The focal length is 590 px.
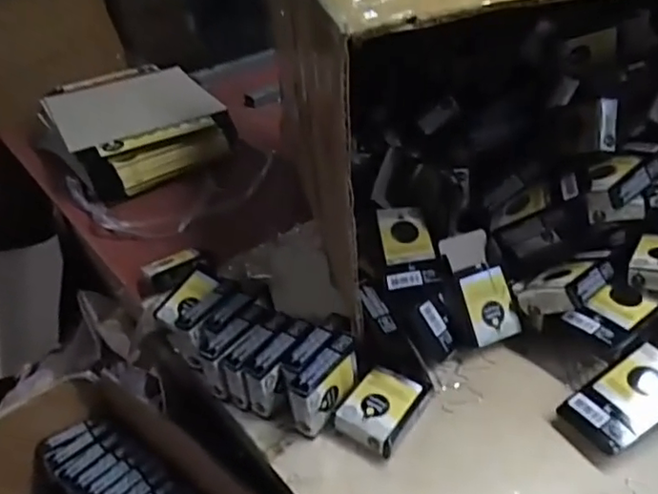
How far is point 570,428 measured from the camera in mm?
457

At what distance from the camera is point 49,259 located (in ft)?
3.518

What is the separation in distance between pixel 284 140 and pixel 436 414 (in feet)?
1.742

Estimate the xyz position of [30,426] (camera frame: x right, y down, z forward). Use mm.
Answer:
(-317, 191, 623)

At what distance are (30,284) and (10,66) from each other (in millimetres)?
415

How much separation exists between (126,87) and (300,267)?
0.550 meters

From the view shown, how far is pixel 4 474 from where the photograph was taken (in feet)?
2.033

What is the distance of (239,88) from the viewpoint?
1.116 m

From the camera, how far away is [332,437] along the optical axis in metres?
0.479

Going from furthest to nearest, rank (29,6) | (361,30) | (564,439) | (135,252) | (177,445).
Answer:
(29,6)
(135,252)
(177,445)
(564,439)
(361,30)

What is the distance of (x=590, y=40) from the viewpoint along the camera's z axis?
0.633m

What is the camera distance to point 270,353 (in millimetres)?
484

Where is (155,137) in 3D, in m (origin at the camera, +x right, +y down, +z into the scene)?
(-0.254, -0.160, 0.859)

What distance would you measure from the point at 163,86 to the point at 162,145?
18.8 centimetres

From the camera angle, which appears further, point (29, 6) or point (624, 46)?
point (29, 6)

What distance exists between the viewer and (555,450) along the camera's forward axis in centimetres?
44.6

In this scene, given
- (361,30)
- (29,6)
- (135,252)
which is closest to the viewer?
(361,30)

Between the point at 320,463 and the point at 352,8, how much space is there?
0.337 metres

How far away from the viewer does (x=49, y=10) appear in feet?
3.708

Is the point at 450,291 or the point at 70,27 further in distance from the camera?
the point at 70,27

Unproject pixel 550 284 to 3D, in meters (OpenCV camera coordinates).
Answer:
(0.192, 0.033, 0.508)

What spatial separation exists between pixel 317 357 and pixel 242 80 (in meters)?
0.797

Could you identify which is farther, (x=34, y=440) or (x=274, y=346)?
(x=34, y=440)
